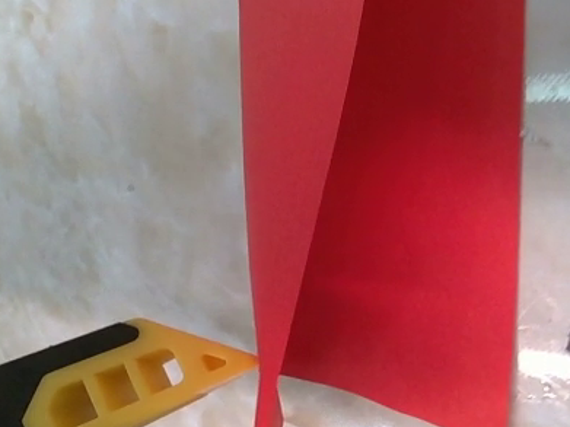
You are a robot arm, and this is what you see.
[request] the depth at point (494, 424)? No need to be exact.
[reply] Looking through the camera, point (494, 424) is about 16 centimeters away.
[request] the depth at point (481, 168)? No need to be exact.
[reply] Looking through the camera, point (481, 168) is about 15 centimeters away.
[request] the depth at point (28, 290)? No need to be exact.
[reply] Looking through the camera, point (28, 290) is about 36 centimeters away.
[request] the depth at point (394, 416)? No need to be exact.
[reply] Looking through the camera, point (394, 416) is about 19 centimeters away.
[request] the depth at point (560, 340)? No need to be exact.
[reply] Looking through the camera, point (560, 340) is about 15 centimeters away.
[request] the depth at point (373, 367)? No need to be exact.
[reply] Looking through the camera, point (373, 367) is about 19 centimeters away.
